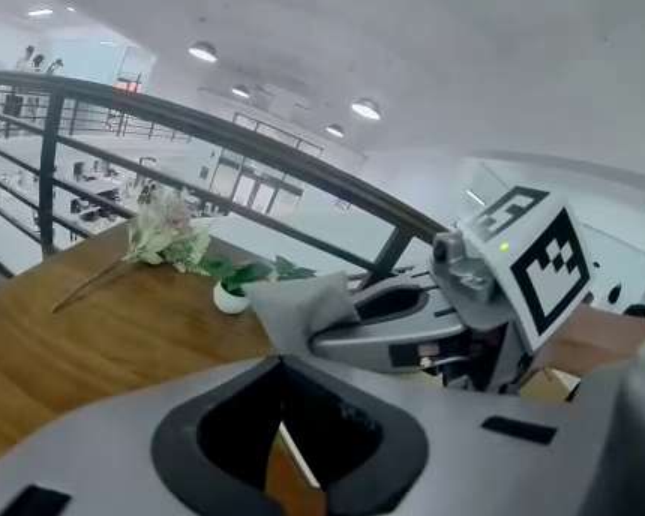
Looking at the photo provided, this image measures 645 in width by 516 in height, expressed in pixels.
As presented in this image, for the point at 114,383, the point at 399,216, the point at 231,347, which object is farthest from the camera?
the point at 399,216

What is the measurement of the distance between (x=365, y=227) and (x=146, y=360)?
0.73 meters

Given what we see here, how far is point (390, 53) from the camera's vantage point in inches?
110.51

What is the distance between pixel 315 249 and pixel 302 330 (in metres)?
0.63

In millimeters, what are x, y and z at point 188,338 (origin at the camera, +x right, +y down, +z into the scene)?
(-178, 112, 264)

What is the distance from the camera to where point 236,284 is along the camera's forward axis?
0.32m

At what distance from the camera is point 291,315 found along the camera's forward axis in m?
0.15

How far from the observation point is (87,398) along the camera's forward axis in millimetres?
128

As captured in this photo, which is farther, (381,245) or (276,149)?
(381,245)

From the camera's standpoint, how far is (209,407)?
5.7 centimetres

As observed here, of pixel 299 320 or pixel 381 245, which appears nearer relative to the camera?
pixel 299 320

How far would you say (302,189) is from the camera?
72.4 cm

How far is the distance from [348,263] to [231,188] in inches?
18.72

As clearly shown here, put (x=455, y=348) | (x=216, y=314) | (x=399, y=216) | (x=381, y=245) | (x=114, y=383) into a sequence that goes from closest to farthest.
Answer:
(x=455, y=348), (x=114, y=383), (x=216, y=314), (x=399, y=216), (x=381, y=245)

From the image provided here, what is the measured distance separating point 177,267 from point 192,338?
15.5cm

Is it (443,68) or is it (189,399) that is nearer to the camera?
(189,399)

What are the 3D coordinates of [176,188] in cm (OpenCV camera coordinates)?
(-45.8, -22.4, 60.4)

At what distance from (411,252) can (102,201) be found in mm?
1145

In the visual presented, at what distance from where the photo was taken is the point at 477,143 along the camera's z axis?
8.441 feet

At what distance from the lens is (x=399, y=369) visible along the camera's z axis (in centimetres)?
14.5

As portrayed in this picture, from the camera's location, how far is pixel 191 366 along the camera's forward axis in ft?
0.77

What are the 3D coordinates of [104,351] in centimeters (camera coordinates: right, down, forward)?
(-24.1, 11.3, 17.5)

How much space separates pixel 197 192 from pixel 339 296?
66.5 centimetres
